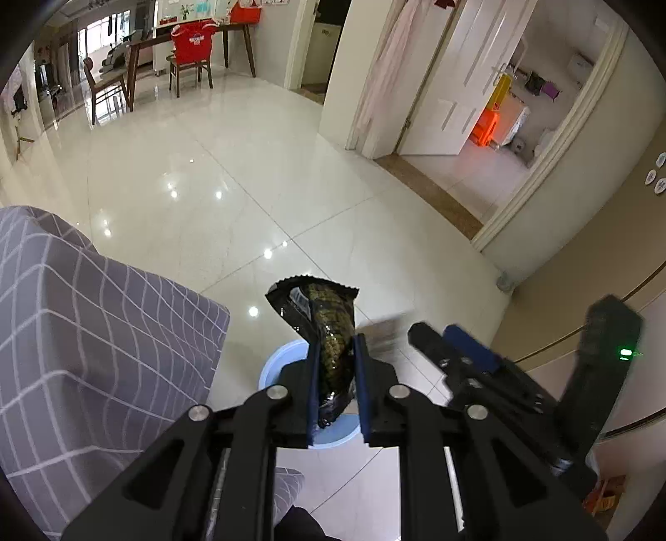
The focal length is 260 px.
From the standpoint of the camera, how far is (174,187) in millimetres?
1030

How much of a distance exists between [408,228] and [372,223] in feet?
0.625

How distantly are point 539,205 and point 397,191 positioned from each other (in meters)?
0.793

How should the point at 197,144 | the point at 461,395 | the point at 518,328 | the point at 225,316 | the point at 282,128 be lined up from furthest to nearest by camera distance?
the point at 282,128 > the point at 197,144 > the point at 518,328 > the point at 225,316 > the point at 461,395

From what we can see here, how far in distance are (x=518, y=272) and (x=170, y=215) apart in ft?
5.846

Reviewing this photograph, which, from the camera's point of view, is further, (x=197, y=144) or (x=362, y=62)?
(x=197, y=144)

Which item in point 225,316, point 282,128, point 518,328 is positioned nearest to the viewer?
point 225,316

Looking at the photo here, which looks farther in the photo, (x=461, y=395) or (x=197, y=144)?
(x=197, y=144)

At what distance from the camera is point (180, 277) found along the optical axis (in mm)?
813

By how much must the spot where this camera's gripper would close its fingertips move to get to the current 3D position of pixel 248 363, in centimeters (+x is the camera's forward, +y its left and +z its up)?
(60.1, 27.0, -22.5)

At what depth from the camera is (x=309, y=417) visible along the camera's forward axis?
0.237ft

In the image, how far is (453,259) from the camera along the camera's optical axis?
3.886 ft

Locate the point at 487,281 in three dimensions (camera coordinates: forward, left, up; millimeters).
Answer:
(1170, -794, -11)

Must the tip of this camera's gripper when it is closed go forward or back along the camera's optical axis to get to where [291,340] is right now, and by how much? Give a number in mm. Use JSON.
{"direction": "forward", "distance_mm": 675}

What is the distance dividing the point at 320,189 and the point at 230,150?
61.9cm

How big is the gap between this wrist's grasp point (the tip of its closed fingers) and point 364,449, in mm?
732

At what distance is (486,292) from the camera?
44.38 inches

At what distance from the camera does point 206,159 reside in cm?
118.5

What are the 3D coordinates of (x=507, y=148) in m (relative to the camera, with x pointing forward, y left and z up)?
(2.785, -2.535, 1.930)

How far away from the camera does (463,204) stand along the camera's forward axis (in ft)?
4.906

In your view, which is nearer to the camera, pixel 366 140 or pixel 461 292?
pixel 461 292

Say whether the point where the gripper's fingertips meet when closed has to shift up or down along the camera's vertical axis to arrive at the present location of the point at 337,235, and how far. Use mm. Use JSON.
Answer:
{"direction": "up", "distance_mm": 221}

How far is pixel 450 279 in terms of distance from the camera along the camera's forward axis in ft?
3.626

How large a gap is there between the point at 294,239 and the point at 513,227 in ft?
3.542

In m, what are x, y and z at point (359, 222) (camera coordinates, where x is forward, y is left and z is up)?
(1.155, -0.108, 0.264)

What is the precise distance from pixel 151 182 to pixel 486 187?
2.374 metres

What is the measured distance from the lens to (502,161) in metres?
2.395
